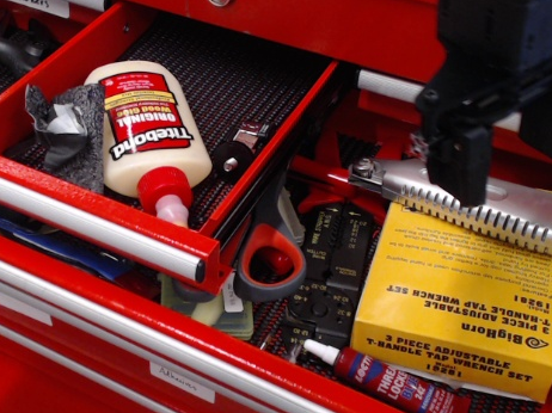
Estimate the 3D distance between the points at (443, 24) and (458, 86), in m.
0.034
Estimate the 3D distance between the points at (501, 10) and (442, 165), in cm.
7.6
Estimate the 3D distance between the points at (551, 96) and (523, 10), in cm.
7.5
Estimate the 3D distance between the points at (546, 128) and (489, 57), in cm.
6.7
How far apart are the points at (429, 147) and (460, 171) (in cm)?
2.0
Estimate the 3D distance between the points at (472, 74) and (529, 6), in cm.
3.5
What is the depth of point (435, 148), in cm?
29.2
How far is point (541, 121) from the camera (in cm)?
33.3
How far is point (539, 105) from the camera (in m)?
0.330
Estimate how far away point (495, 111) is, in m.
0.297
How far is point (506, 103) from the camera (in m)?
0.298
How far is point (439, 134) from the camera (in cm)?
29.3
